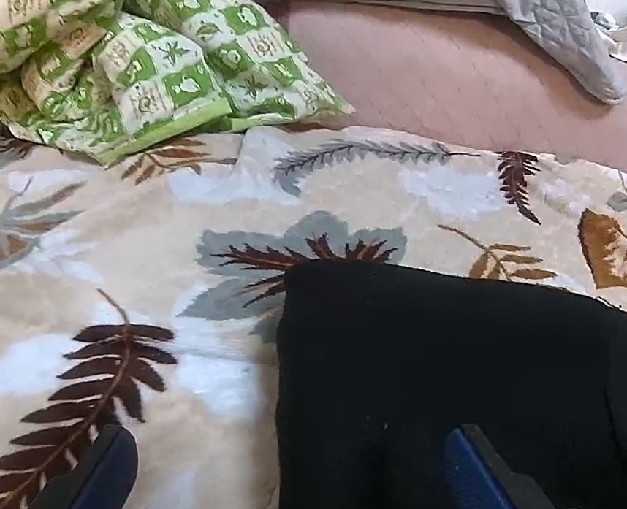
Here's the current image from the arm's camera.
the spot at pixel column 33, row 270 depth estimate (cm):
24.9
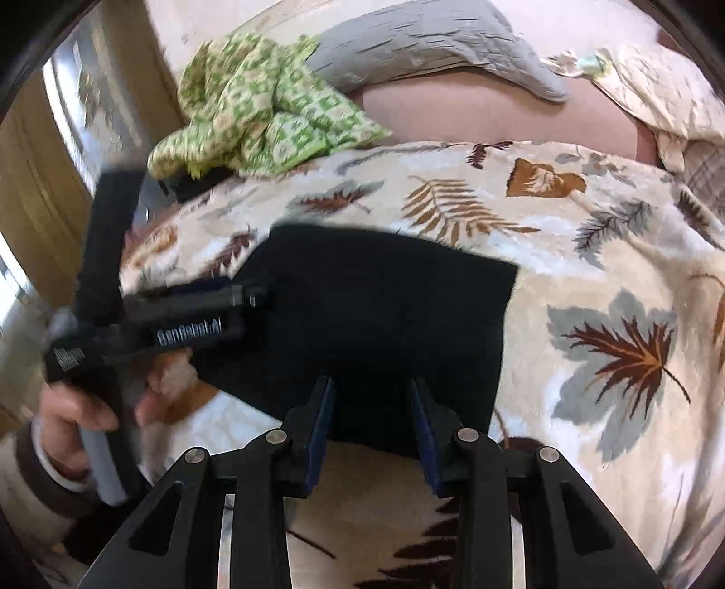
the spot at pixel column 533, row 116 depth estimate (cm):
38.0
